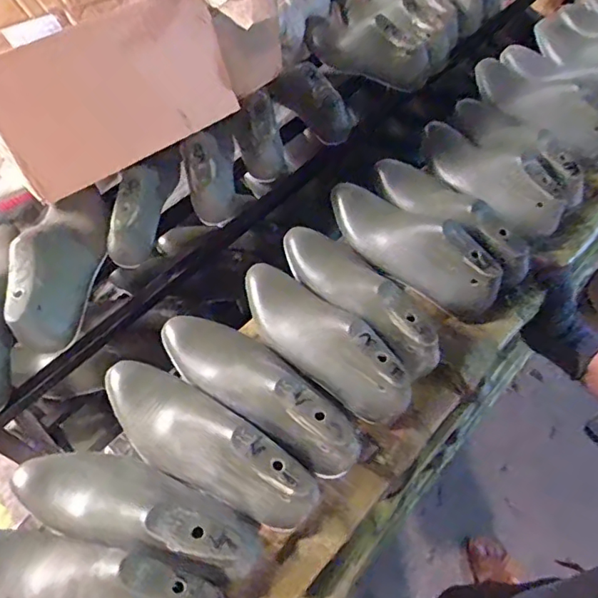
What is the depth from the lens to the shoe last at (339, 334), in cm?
53.3
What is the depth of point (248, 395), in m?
0.476
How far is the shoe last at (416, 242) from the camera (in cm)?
57.9
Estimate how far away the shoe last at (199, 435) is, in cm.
47.1
